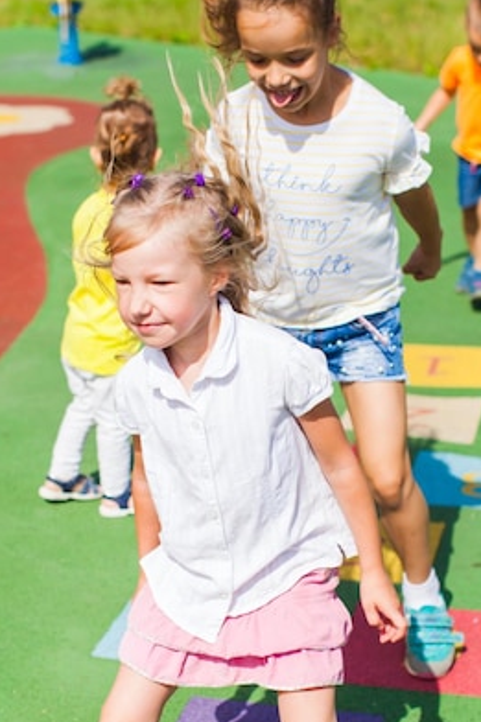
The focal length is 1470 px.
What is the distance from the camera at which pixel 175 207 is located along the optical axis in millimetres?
3033

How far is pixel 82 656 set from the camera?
4.46m

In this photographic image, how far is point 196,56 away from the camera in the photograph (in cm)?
1648

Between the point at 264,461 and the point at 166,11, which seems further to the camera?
the point at 166,11

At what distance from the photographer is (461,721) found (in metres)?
4.04

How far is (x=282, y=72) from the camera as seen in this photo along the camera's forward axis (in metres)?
3.66

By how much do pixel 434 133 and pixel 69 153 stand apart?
3.00 meters

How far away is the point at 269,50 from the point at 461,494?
241 centimetres

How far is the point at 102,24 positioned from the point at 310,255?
1561cm

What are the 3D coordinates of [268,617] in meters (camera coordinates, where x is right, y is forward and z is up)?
(0.06, 3.13, -0.55)

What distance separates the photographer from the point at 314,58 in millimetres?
3677

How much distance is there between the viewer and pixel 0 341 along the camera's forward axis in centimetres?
759

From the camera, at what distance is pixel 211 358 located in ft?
10.0

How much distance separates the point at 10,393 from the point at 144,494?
144 inches

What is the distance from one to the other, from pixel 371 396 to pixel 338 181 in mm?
604

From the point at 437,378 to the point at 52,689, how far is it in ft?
9.90

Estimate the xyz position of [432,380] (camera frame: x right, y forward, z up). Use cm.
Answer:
(88, 674, -9)

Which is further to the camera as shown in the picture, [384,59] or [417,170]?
[384,59]

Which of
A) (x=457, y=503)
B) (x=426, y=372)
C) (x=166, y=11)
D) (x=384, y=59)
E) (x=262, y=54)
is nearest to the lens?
(x=262, y=54)

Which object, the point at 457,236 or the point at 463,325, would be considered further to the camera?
the point at 457,236

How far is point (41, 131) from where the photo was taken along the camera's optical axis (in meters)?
13.0

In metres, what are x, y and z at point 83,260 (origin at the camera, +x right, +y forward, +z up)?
(-0.35, 3.30, 0.22)

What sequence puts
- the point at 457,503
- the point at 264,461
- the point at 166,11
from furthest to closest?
the point at 166,11, the point at 457,503, the point at 264,461
